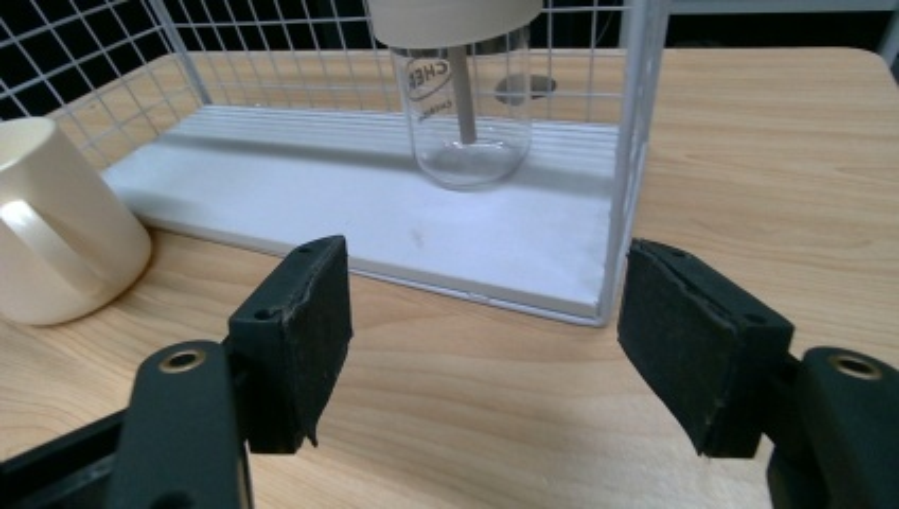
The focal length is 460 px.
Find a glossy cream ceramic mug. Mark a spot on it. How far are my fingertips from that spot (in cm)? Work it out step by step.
Where the fingertips would meet: pixel (485, 281), depth ≈ 11.2 cm
Glossy cream ceramic mug: pixel (66, 191), depth ≈ 23.7 cm
Ahead = object depth - fingertip depth = 23.7 - 11.2 = 12.5 cm
Right of the fingertips ≈ -20.7 cm
Down from the fingertips ≈ -3.9 cm
Straight-line distance = sqrt(ahead^2 + right^2 + down^2) = sqrt(12.5^2 + (-20.7)^2 + (-3.9)^2) = 24.5 cm
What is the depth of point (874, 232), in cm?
22.2
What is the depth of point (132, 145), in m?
0.430
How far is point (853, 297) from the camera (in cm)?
19.7
